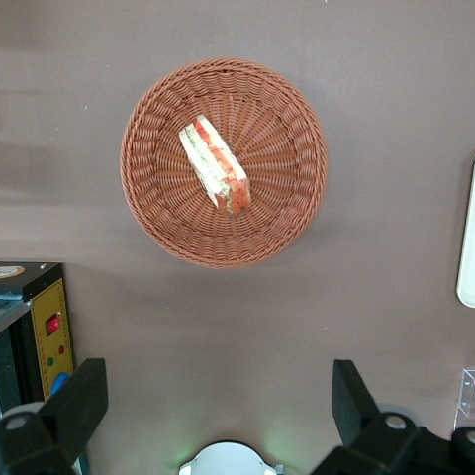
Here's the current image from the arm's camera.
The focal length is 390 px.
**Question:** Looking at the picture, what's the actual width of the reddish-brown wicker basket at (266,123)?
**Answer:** 29.0 cm

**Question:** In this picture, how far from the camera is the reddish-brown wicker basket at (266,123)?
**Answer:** 56.7 cm

